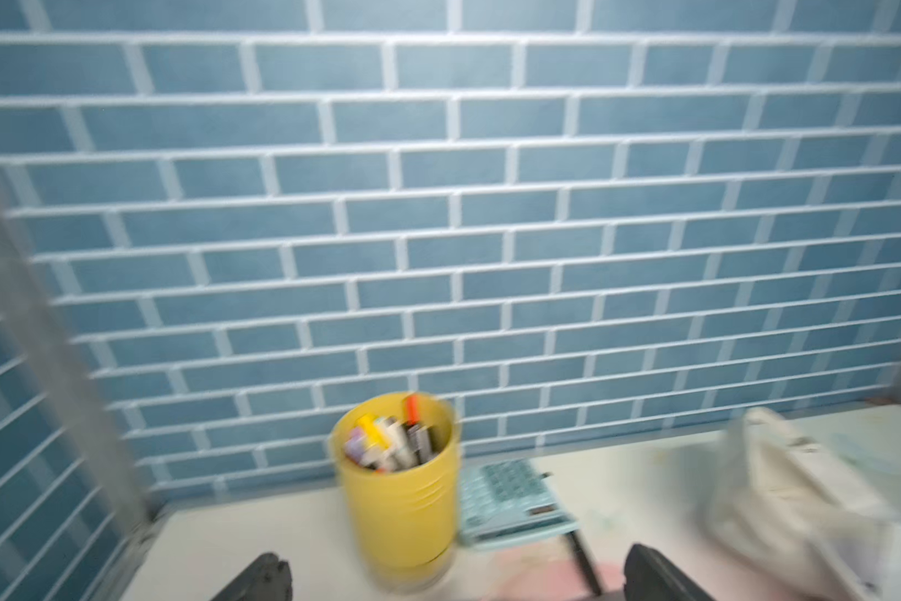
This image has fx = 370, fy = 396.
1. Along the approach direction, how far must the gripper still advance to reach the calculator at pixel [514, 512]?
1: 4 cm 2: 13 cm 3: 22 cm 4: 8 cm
3
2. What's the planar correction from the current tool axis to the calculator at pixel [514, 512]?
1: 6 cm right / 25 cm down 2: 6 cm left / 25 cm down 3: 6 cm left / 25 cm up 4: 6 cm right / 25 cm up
1
